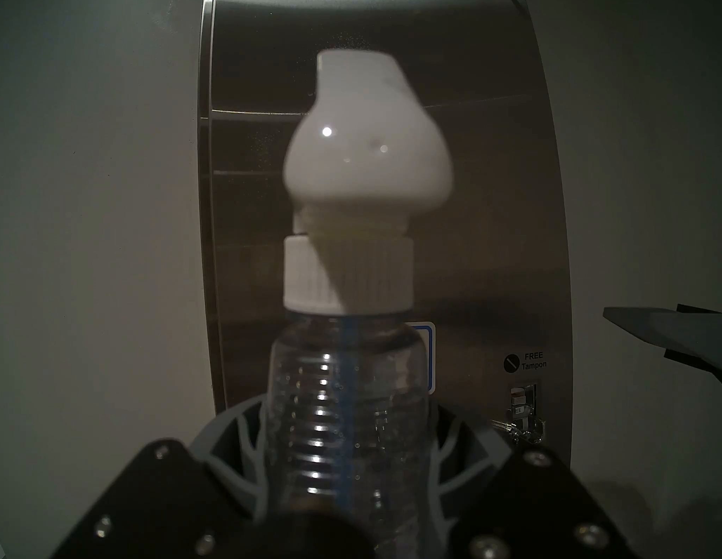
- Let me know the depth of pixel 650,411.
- about 40 cm
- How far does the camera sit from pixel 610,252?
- about 38 cm
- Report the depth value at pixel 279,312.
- about 25 cm
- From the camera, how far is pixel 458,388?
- about 27 cm
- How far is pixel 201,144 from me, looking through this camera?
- about 24 cm
